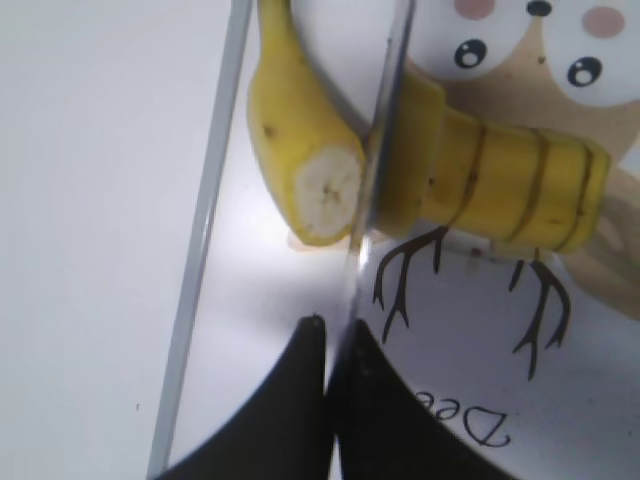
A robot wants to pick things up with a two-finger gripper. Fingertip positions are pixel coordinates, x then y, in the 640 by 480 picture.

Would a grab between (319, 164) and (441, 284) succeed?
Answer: No

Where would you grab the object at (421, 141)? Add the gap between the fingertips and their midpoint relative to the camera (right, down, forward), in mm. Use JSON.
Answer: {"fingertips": [[470, 268], [486, 94]], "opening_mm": 61, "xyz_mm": [56, -14, 174]}

